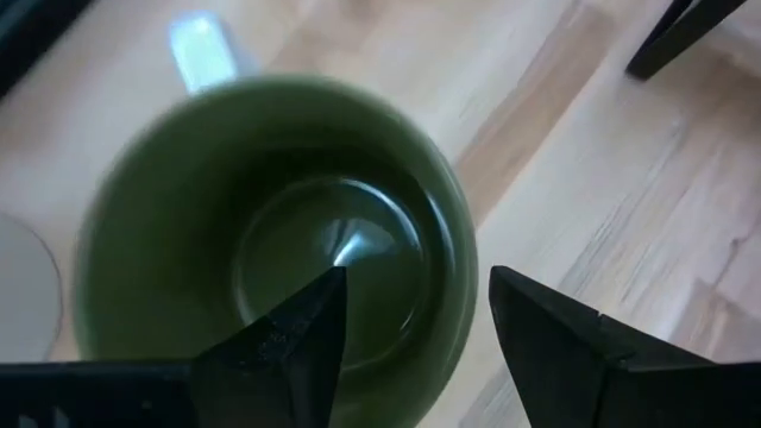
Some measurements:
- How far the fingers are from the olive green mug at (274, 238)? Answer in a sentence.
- The olive green mug at (274, 238) lies roughly 67 mm from the fingertips.
